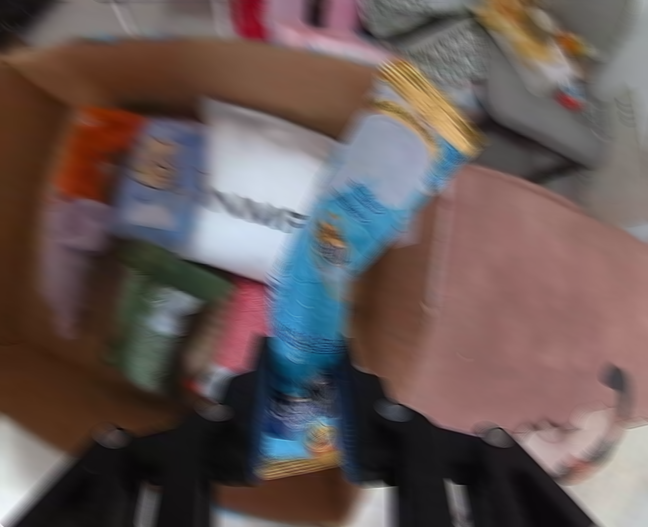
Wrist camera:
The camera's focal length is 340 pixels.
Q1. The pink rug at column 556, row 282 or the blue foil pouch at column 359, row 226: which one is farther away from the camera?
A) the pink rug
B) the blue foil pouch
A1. A

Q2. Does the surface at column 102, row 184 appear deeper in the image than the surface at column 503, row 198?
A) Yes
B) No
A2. B

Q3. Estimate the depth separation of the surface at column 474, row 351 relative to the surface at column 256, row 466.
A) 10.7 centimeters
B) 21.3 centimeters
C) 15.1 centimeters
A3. B

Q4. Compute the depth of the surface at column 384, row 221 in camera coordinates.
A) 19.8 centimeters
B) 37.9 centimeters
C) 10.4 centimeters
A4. C

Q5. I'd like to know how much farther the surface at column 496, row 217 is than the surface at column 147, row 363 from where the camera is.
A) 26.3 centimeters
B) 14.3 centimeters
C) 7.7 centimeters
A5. C

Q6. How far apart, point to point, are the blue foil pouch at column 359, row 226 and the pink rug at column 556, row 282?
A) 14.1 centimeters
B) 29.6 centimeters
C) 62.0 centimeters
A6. B

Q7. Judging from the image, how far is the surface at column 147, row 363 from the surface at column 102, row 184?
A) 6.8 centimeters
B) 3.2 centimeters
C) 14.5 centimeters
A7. C

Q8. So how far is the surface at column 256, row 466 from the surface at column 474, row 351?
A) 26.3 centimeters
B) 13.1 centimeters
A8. A

